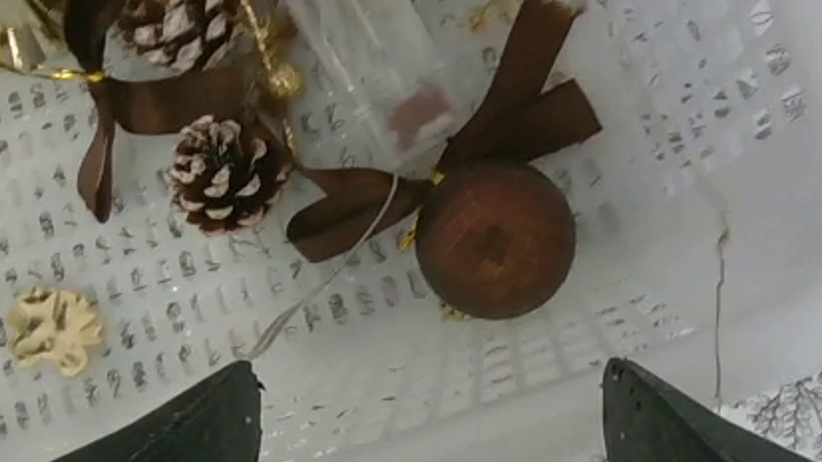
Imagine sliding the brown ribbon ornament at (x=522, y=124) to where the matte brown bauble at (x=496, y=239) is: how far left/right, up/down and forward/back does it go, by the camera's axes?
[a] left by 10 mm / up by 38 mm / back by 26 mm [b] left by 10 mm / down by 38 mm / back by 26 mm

b

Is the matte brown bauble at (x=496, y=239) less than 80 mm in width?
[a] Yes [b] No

a

